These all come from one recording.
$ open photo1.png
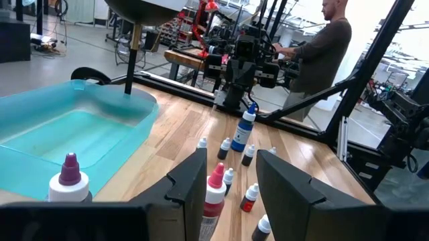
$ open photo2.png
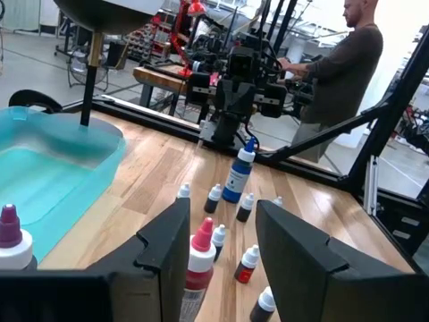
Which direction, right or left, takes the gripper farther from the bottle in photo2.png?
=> right
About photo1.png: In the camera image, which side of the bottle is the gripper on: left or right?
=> right
